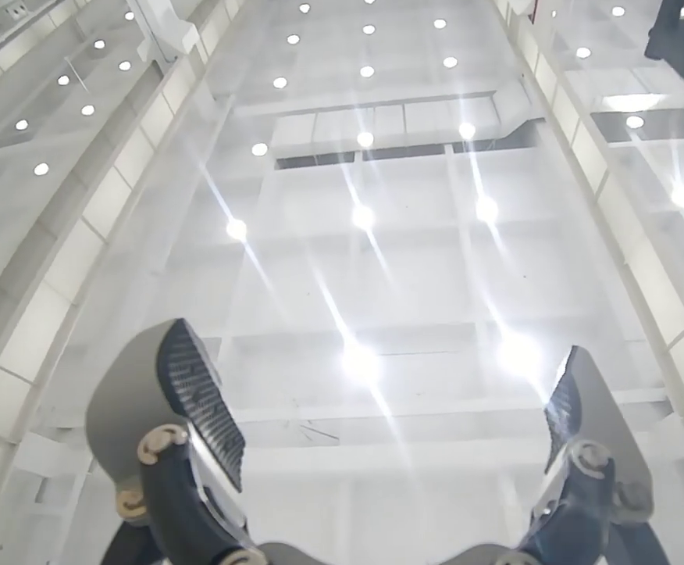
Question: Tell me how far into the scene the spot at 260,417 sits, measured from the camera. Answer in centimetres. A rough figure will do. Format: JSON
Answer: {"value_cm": 417}

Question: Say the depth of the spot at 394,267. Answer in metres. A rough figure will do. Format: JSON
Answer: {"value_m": 4.72}

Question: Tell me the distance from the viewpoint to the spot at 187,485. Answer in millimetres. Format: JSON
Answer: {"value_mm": 73}

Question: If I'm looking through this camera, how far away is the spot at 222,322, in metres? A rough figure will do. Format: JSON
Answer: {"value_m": 4.86}

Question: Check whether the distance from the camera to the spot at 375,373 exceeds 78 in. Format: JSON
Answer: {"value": true}

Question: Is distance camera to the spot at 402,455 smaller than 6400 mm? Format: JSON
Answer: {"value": true}

